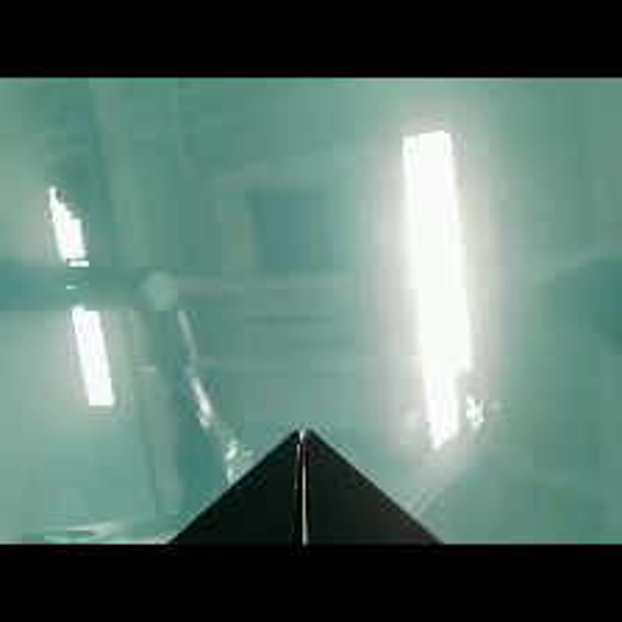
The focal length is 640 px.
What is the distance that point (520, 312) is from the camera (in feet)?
0.79

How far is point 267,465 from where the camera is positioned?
14.2cm

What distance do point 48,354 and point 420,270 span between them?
0.24m

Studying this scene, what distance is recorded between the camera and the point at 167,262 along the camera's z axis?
32.6 cm

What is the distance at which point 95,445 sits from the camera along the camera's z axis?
0.39 meters

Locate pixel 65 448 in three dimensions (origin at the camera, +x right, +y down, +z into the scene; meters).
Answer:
(-0.132, 0.066, 0.410)

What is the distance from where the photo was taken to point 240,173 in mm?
291

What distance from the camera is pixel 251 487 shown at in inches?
5.12

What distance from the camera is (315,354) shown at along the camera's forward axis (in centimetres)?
29.4

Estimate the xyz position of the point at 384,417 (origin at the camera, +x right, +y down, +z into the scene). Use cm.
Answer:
(5.1, 3.2, 28.3)

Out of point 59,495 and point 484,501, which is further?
point 59,495

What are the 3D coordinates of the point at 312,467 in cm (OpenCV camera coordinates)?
(1.0, 2.8, 14.5)

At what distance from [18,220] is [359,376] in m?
0.23

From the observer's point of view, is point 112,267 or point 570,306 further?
point 112,267

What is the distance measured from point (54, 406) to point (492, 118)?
12.02 inches

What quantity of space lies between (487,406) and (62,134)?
0.26 metres

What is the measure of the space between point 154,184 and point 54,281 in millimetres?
100

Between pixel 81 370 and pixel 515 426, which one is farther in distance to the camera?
pixel 81 370

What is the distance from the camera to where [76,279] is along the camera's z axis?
0.37m

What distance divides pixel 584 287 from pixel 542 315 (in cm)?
1.7

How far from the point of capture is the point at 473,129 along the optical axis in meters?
0.23
